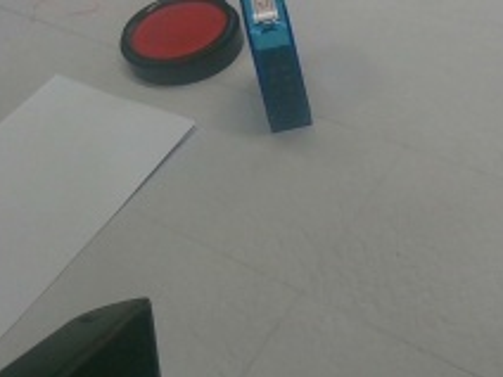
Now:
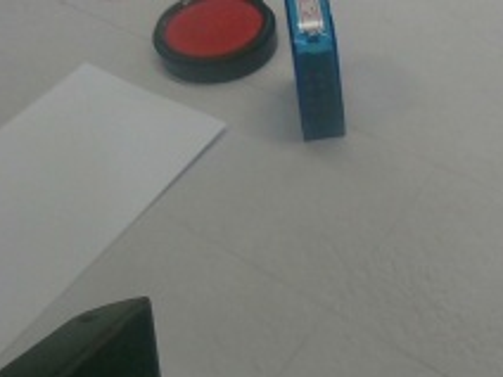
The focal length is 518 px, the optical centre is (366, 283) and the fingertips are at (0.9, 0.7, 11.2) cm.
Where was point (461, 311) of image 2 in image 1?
[432, 284]
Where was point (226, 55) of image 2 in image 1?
[191, 56]
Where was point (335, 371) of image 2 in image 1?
[309, 351]
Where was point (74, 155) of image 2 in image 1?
[48, 163]
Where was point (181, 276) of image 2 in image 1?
[156, 271]
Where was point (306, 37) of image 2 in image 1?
[261, 26]
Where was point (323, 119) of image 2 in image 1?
[288, 110]
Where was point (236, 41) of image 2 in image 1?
[200, 42]
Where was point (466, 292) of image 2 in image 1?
[436, 266]
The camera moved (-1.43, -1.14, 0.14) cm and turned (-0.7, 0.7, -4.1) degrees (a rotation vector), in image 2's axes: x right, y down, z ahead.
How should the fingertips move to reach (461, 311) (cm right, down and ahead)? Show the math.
Same point in image 1: (432, 284)
Lens distortion: small
With the camera's turn undone = (432, 284) rotated by (0.7, -0.7, 4.1) degrees = (426, 282)
Parallax in x = 426 - 461 = -35 px
Pixels from centre = 426 - 366 = 60 px
Depth = (focal length × move right - pixels from centre × move ahead) / parallax = (518 × (-1.43) - 60 × 0.14) / (-35) = (-740.74 - 8.4) / (-35) = -749.14 / (-35) = 21.4 cm
Right of the camera = (x - centre x) × depth / focal length = (461 - 366) × 21.4 / 518 = 3.9 cm
Down from the camera = (y - centre y) × depth / focal length = (311 - 283) × 21.4 / 518 = 1.2 cm
Offset = (right, down, depth) - fingertips = (3.9, 1.2, 21.4) - (0.9, 0.7, 11.2) = (3.0, 0.5, 10.2) cm
Between the fingers? no
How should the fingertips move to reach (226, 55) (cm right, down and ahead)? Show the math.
Same point in image 1: (191, 56)
Lens distortion: small
With the camera's turn undone = (191, 56) rotated by (0.7, -0.7, 4.1) degrees = (200, 35)
Parallax in x = 200 - 226 = -26 px
Pixels from centre = 200 - 366 = -166 px
Depth = (focal length × move right - pixels from centre × move ahead) / parallax = (518 × (-1.43) - (-166) × 0.14) / (-26) = (-740.74 - (-23.24)) / (-26) = -717.5 / (-26) = 27.6 cm
Right of the camera ≈ -7.5 cm
Down from the camera ≈ -12.3 cm
Offset = (right, down, depth) - fingertips = (-7.5, -12.3, 27.6) - (0.9, 0.7, 11.2) = (-8.4, -13.0, 16.4) cm
Between the fingers? no
